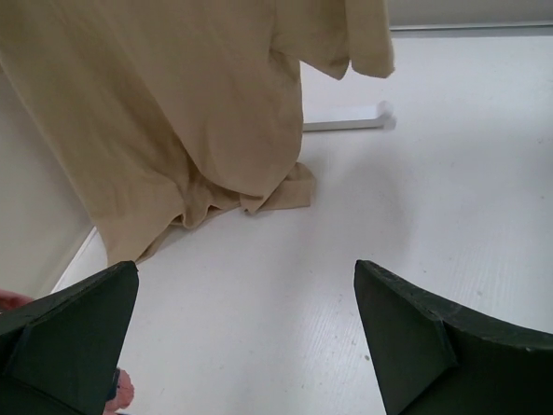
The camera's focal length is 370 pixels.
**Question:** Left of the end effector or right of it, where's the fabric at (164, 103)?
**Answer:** Measured against the claw, the fabric at (164, 103) lies left.

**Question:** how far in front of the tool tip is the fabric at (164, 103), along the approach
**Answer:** Looking down the gripper's axis, the fingertips are behind the fabric at (164, 103) by 33.7 centimetres.

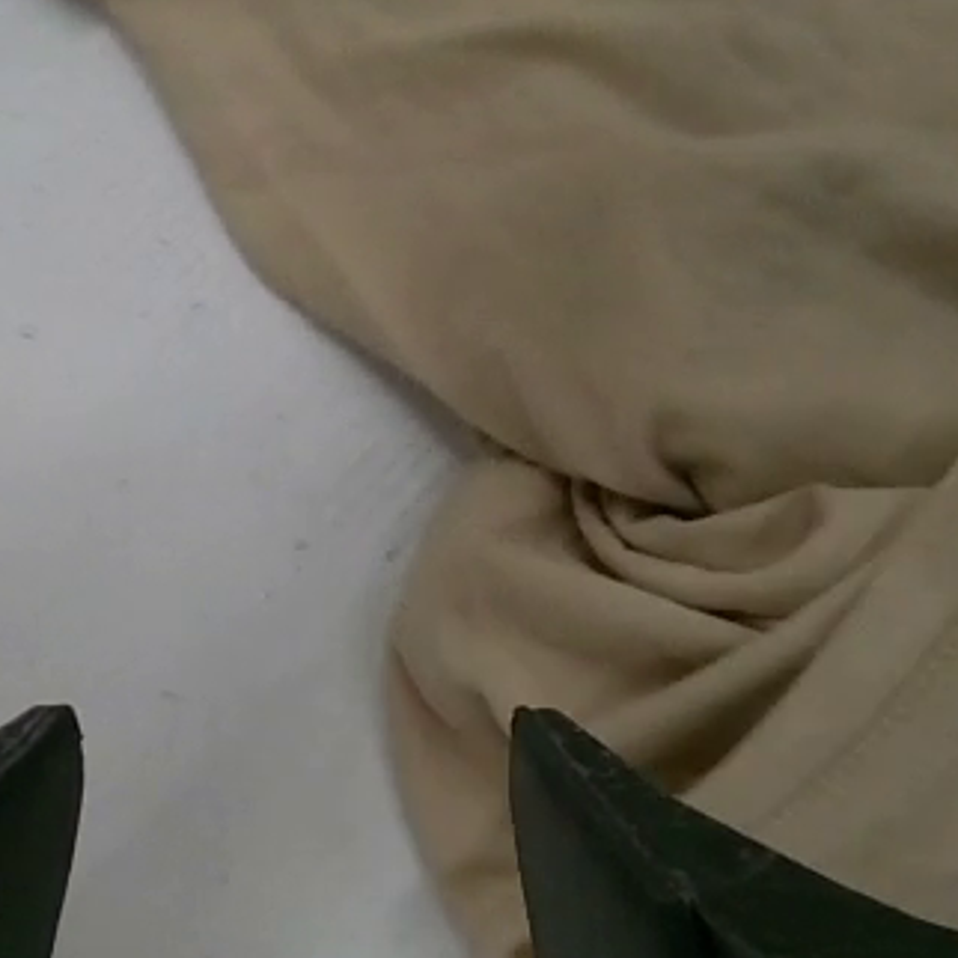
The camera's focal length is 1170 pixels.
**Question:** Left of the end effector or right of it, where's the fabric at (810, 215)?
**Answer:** Measured against the claw, the fabric at (810, 215) lies right.

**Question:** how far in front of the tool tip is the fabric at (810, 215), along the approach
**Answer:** Looking down the gripper's axis, the fingertips are behind the fabric at (810, 215) by 10.2 centimetres.

